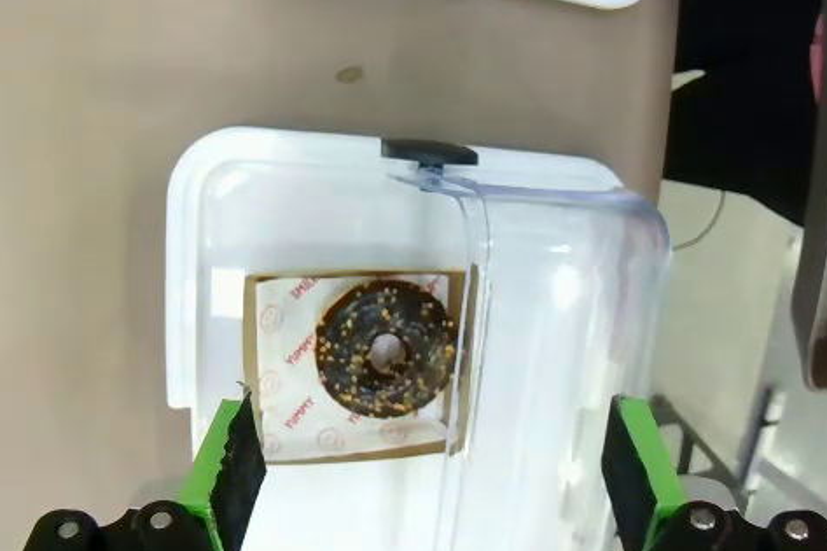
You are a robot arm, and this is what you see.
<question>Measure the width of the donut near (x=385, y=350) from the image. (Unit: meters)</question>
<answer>0.089 m</answer>
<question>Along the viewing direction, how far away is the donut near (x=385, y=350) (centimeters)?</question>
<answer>40.3 cm</answer>
